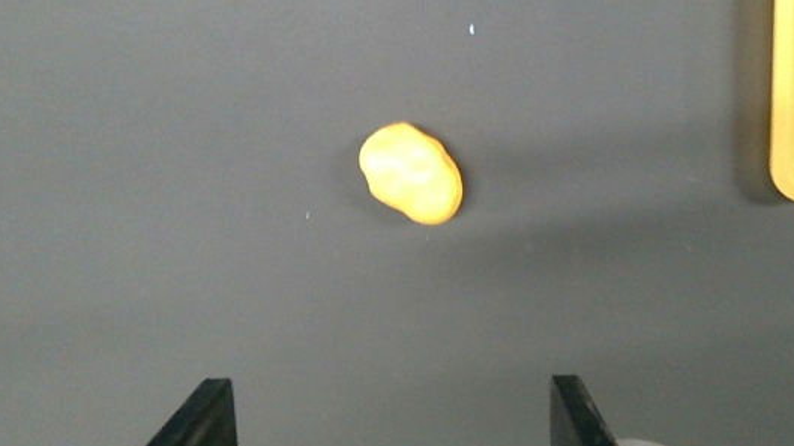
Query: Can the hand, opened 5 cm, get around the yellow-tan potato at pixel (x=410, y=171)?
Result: nope
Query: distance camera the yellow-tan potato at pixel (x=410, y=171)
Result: Looks like 46.5 cm.
